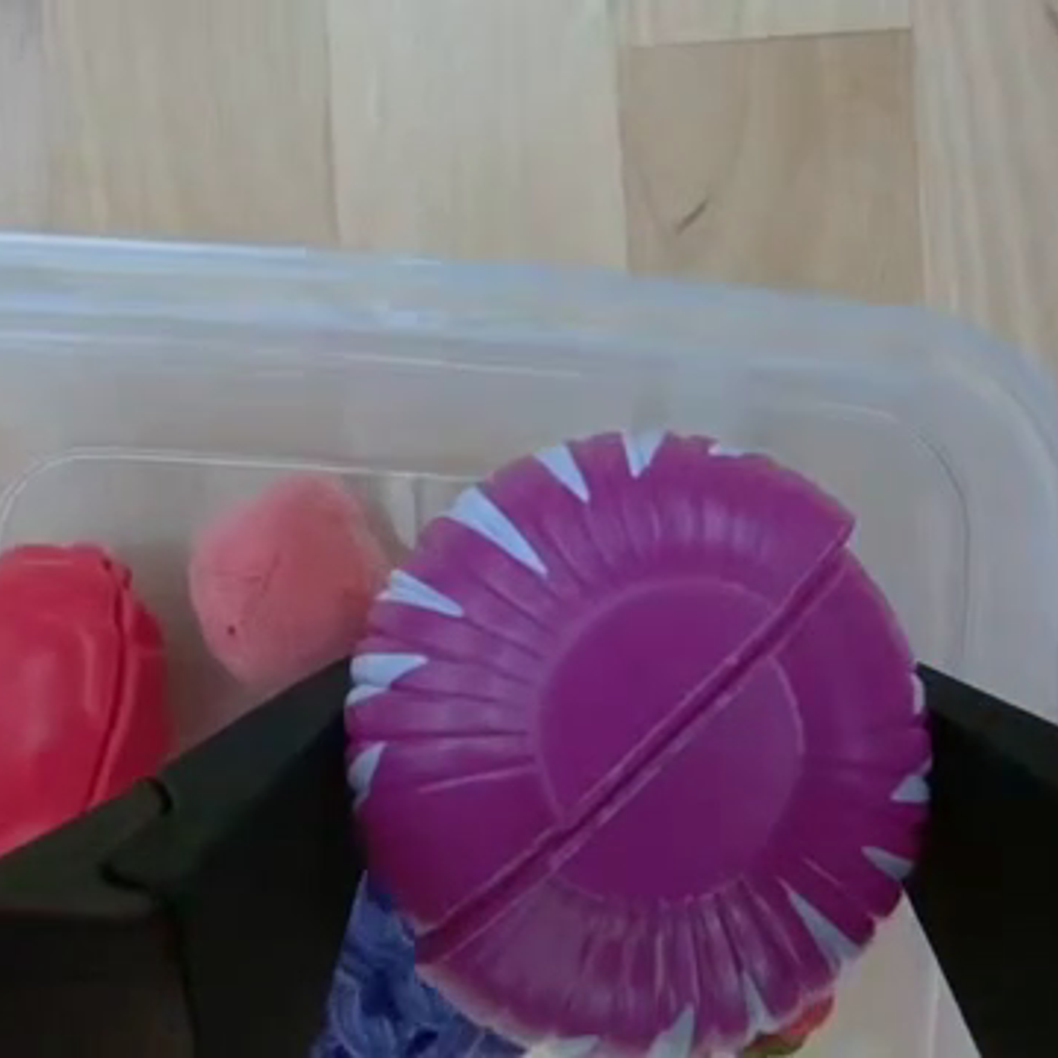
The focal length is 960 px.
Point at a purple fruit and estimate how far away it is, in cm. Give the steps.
Pixel: (627, 733)
Edges: (348, 745), (927, 745)
Size in the image = 927 - 348 = 579 px
Real size: about 5.0 cm
Distance from the camera = focal length * real size / size in the image = 960 * 5.0 / 579 = 8.3 cm
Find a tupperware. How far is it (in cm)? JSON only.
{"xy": [1003, 504], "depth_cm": 15.5}
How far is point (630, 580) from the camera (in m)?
0.08
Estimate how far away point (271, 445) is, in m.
0.15
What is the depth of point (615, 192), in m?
0.15
